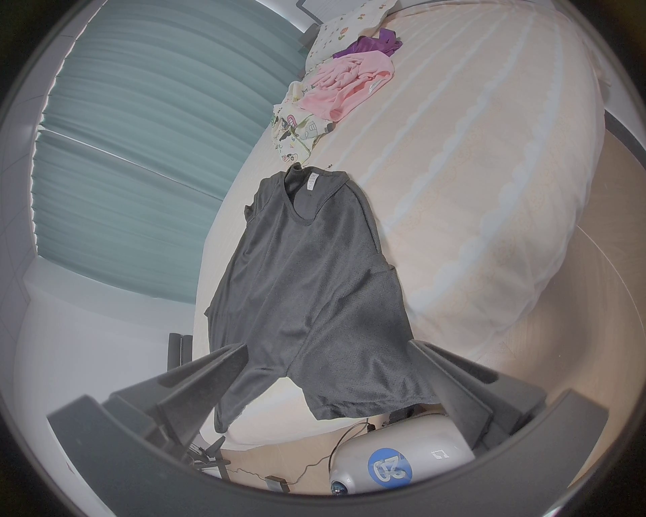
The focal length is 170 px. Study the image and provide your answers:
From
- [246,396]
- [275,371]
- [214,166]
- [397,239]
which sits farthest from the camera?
[214,166]

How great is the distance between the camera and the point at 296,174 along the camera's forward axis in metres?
0.286

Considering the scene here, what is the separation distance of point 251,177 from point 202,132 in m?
1.082

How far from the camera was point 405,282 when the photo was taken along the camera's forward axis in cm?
13.9

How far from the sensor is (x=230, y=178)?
1.449 m

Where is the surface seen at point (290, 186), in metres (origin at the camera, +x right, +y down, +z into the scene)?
(-0.061, -0.135, 0.310)

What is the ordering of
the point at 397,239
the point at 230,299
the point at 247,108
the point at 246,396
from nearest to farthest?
the point at 397,239 < the point at 246,396 < the point at 230,299 < the point at 247,108

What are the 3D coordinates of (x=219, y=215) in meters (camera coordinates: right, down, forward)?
(-0.705, -0.292, 1.072)

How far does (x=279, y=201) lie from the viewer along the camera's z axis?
324 millimetres

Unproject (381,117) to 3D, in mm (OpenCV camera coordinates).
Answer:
(92, -221, 220)

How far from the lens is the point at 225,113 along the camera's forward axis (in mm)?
1069

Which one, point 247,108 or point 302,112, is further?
point 247,108

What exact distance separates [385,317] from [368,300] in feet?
0.071

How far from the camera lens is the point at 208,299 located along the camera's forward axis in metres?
0.611

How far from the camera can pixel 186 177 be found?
1.244 m

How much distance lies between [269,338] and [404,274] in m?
0.205

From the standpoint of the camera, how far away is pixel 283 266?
0.835 feet

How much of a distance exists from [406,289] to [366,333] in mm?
50

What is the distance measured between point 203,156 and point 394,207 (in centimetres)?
174.9

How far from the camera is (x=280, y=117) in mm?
380

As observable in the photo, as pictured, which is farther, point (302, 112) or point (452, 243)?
point (302, 112)

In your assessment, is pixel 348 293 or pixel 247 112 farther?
pixel 247 112

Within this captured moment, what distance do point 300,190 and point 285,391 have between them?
0.317 meters
